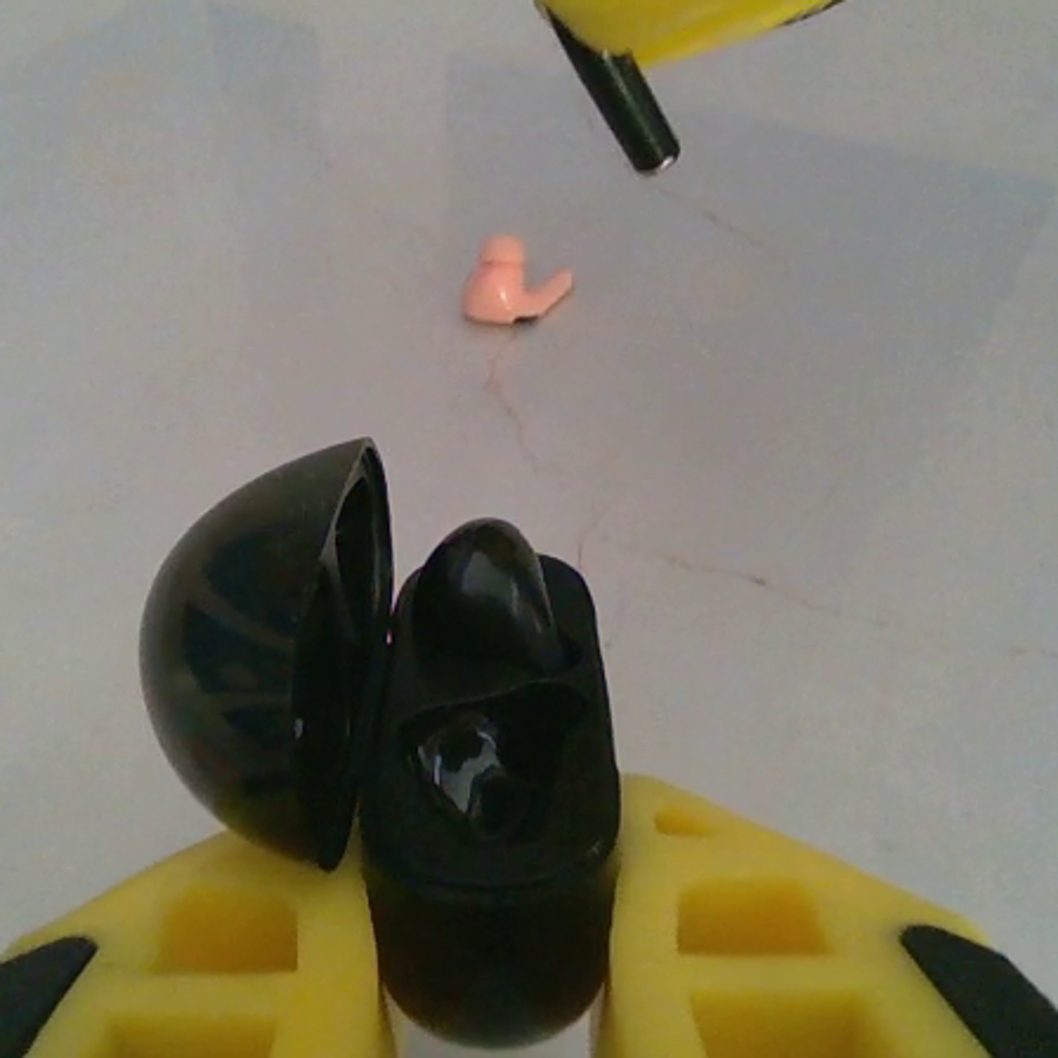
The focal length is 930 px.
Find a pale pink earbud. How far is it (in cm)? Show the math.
Position in the image: (494, 296)
Edge pixels: (476, 267), (547, 313)
Size in the image = √((547 − 476)² + (313 − 267)²) = 85 px
Actual size ≈ 2.2 cm
Distance from the camera = focal length × actual size / size in the image = 930 × 2.2 / 85 = 24.1 cm
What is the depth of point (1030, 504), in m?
0.199
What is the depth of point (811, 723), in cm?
15.8
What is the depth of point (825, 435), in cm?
21.1
